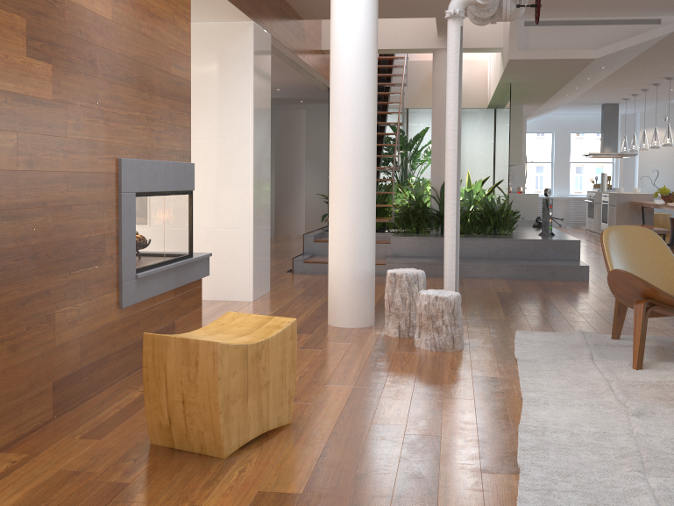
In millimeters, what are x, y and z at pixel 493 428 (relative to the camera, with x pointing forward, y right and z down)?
(3178, 634, 712)

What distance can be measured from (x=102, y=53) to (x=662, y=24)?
627 centimetres

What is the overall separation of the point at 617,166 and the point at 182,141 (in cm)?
1467

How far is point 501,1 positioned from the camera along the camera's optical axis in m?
5.44

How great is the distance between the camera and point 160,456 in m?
2.85

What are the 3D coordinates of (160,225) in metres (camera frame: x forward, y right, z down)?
(4.36, -0.98, -0.15)

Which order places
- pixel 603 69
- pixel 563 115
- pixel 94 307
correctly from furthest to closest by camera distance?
1. pixel 563 115
2. pixel 603 69
3. pixel 94 307

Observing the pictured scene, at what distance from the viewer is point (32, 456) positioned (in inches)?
112

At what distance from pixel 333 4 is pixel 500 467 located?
349 cm

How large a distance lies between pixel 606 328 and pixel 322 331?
6.42 feet

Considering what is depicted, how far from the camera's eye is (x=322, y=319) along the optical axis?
5.61 meters

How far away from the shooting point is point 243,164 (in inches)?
249

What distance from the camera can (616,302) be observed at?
487 cm

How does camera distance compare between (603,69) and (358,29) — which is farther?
(603,69)

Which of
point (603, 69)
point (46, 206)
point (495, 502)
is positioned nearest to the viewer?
point (495, 502)

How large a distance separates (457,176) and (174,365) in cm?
305

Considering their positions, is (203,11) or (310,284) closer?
(203,11)

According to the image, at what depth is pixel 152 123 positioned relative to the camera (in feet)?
13.7

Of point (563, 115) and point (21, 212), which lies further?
point (563, 115)

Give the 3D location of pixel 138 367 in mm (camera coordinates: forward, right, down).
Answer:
(4099, -1037, 597)

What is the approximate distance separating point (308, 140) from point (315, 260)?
579 cm

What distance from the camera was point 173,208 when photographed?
455 cm

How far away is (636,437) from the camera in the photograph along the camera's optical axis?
119 inches
